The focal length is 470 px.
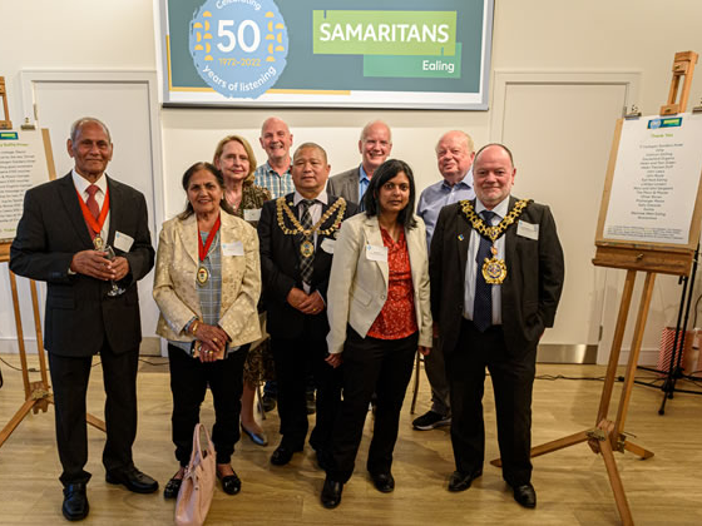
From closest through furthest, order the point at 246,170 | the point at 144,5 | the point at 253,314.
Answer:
1. the point at 253,314
2. the point at 246,170
3. the point at 144,5

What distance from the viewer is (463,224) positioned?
7.45ft

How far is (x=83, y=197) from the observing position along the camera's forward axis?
208 cm

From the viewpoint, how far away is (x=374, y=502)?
2.31m

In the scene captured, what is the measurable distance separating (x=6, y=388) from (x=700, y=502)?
14.8 feet

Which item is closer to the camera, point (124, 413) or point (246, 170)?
point (124, 413)

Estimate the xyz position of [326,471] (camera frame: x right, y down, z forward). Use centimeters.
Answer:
(-12, 105, 238)

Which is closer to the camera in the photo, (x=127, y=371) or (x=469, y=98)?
(x=127, y=371)

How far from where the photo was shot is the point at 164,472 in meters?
2.52

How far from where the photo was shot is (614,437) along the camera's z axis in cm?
253

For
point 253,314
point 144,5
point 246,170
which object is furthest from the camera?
point 144,5

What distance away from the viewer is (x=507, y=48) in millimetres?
3970

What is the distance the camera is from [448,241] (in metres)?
2.28

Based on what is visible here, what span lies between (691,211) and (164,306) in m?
2.56

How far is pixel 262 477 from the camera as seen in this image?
2.48 m

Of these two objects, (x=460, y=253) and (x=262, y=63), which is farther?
(x=262, y=63)

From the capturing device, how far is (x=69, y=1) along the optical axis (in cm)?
376

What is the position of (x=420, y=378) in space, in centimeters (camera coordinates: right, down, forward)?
(58, 96, 394)

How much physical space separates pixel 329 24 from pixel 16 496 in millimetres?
3768

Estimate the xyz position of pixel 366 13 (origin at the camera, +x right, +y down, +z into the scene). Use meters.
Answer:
(0.13, -2.03, 3.83)

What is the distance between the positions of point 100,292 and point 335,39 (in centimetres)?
285

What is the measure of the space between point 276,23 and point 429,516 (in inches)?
144

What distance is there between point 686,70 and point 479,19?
2007 mm
